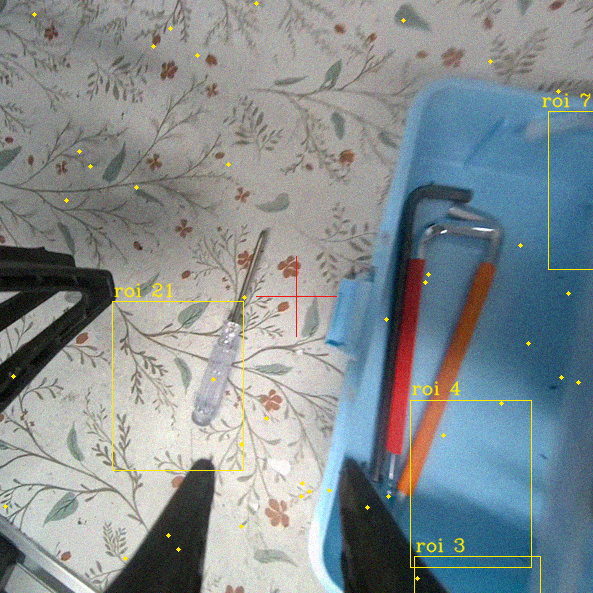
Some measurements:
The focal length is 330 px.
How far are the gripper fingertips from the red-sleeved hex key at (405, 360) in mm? 166 mm
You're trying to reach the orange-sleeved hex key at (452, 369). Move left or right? right
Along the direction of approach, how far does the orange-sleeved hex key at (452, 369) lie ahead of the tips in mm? 118 mm
